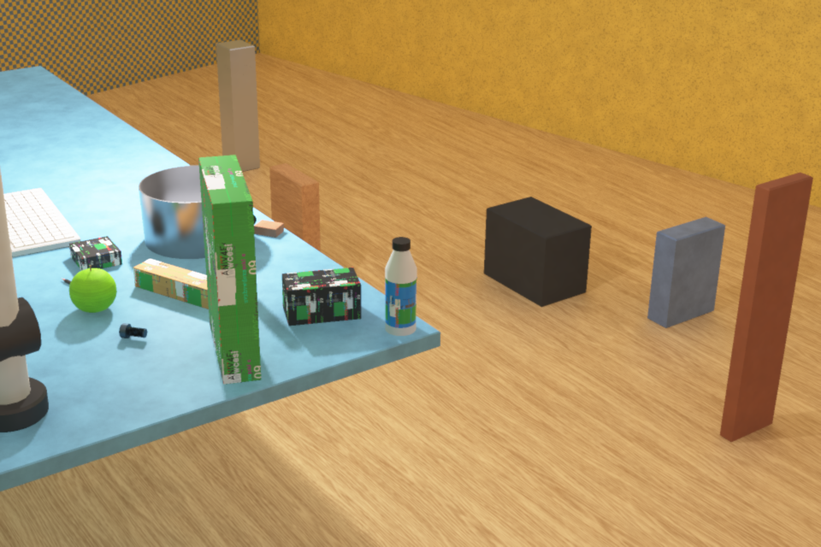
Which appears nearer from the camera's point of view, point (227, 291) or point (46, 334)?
point (227, 291)

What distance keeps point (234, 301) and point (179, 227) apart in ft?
1.600

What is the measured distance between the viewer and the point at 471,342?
11.853 ft

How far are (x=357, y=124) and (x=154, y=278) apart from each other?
135.91 inches

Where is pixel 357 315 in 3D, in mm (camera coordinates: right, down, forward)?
(-91, 72, 2036)

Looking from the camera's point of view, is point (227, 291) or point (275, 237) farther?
point (275, 237)

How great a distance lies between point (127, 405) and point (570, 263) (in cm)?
226.3

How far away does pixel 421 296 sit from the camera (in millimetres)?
3892

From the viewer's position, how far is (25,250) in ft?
7.398

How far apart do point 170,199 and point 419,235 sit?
2.019m

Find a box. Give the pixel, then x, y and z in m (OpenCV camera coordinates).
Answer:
[230,267], at (-0.264, -0.008, 1.759)

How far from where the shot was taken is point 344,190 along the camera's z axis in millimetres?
4736

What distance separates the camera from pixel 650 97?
196.56 inches

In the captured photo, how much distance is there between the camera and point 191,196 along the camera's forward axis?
2402 mm

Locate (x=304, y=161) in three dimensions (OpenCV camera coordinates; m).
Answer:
(-0.446, -0.468, 5.023)

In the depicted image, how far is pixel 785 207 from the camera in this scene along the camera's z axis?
2889 mm

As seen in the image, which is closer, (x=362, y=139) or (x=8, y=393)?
(x=8, y=393)

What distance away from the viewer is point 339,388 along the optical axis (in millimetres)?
3359
